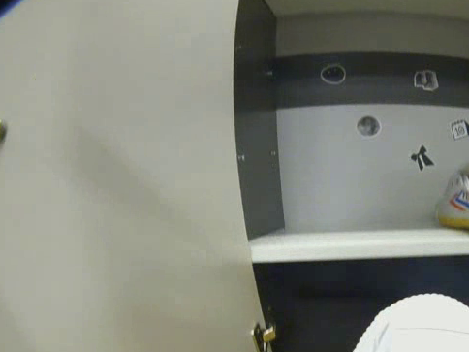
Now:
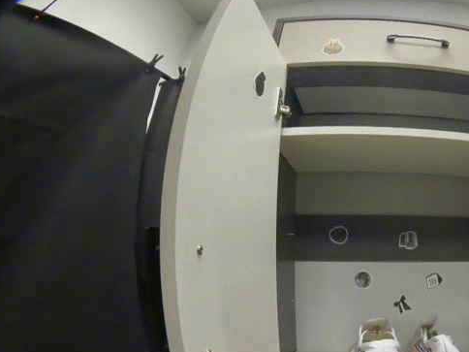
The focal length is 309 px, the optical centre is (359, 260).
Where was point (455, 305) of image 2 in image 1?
out of view
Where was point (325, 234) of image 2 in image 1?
[315, 74]
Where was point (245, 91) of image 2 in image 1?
out of view
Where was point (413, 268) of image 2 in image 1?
[434, 113]
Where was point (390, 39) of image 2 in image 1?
out of view
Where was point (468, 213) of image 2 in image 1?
out of view
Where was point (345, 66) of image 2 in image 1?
out of view
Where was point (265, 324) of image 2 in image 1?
[211, 149]
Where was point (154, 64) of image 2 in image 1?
out of view
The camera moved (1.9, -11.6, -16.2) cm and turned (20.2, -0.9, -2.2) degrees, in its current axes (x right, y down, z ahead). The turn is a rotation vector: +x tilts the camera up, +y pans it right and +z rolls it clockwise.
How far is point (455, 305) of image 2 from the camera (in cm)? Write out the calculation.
Match in image 1: out of view, so can't triangulate
Depth ~ 69.4 cm
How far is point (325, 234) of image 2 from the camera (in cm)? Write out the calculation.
Match in image 1: (315, 74)
Lens distortion: too large to triangulate
Depth ~ 67.6 cm
